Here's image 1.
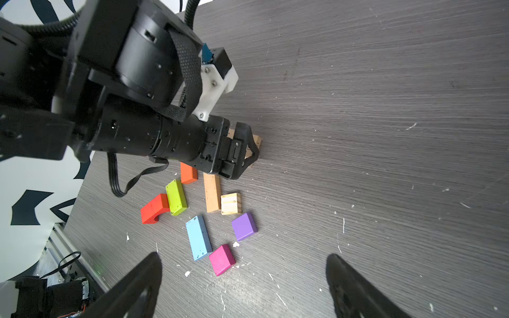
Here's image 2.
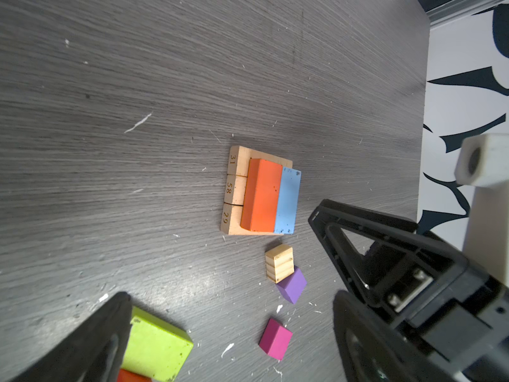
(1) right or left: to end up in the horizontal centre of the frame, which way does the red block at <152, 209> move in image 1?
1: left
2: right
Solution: 2
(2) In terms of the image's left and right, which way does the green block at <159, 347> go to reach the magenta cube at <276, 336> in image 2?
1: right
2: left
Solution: 1
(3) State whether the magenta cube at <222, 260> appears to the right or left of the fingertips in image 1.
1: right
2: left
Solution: 2
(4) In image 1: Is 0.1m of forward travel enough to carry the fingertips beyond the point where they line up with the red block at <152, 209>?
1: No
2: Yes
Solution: 1
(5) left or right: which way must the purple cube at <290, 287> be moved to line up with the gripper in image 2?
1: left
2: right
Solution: 1
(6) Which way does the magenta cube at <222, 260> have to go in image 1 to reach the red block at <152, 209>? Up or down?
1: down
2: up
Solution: 2
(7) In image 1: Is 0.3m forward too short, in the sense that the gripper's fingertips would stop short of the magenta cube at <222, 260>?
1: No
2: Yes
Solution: 1
